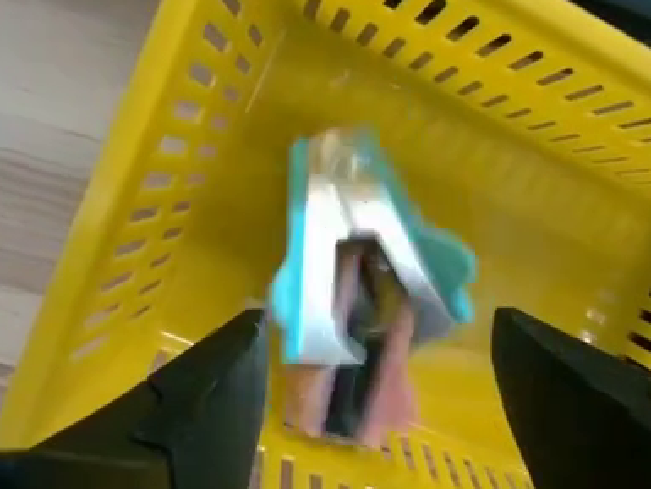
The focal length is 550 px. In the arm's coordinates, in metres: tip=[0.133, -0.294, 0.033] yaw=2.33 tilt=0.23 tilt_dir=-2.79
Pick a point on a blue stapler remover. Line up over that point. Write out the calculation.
Blue stapler remover: at (350, 203)
Spot straight below the gripper: (379, 313)
Gap right in the picture ≈ -0.006 m
Gap up in the picture ≈ 0.024 m
Picture right, in the arm's axes = (cos(yaw), sin(yaw)) = (cos(2.33), sin(2.33)) = (-0.688, 0.725)
Picture up, in the arm's axes = (-sin(yaw), cos(yaw)) = (-0.725, -0.688)
Move = gap right × picture right + gap up × picture up = -0.006 × (-0.688, 0.725) + 0.024 × (-0.725, -0.688) = (-0.013, -0.021) m
Goal = tip + move = (0.133, -0.294) + (-0.013, -0.021) = (0.120, -0.315) m
Distance to move = √((-0.013)² + (-0.021)²) = 0.025 m
Lined up already (within 0.02 m)? 0.025 ≥ 0.02, so no
